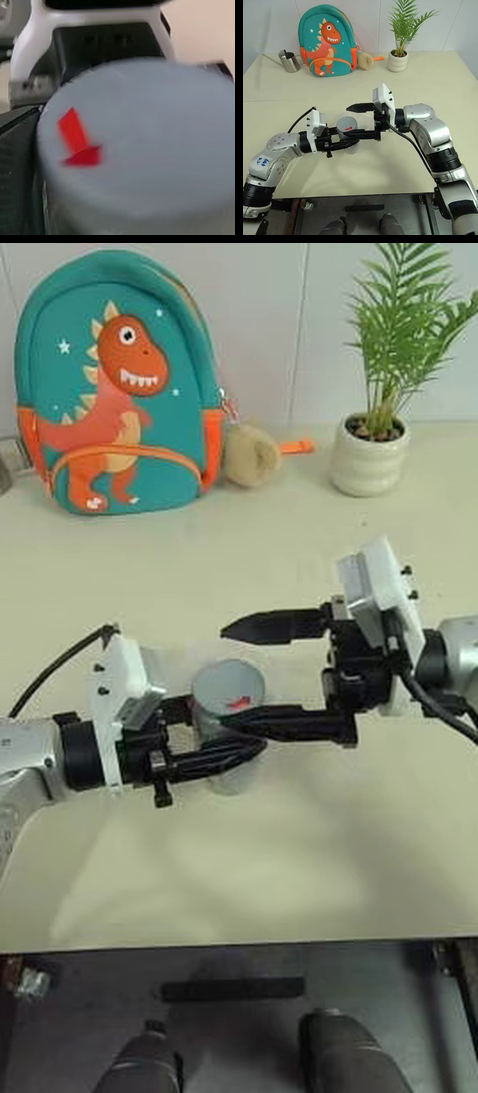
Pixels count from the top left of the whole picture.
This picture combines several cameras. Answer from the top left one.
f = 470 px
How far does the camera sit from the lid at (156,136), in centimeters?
approx. 9.0 cm
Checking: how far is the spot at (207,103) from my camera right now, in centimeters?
approx. 9.8 cm
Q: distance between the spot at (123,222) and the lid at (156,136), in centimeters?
approx. 1.9 cm
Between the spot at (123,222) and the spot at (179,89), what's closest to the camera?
the spot at (123,222)
